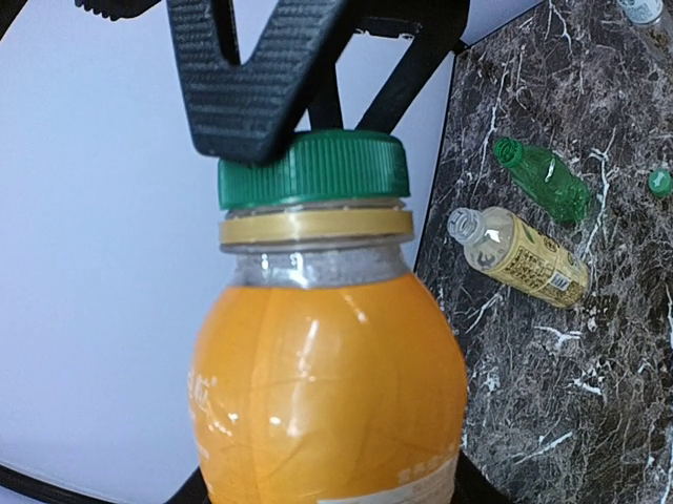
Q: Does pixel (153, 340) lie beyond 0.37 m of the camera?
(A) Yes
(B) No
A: (A) Yes
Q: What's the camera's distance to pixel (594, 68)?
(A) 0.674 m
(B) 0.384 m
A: (B) 0.384 m
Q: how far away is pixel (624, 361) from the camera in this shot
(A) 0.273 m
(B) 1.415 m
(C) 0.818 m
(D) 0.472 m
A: (A) 0.273 m
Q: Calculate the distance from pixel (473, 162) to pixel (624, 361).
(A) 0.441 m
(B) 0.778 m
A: (A) 0.441 m
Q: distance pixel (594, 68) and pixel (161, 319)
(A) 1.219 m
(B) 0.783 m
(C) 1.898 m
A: (B) 0.783 m
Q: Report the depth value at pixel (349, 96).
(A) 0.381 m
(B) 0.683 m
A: (B) 0.683 m
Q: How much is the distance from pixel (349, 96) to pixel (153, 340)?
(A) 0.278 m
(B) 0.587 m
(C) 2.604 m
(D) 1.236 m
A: (B) 0.587 m
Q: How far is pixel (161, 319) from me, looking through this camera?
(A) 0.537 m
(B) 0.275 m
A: (A) 0.537 m
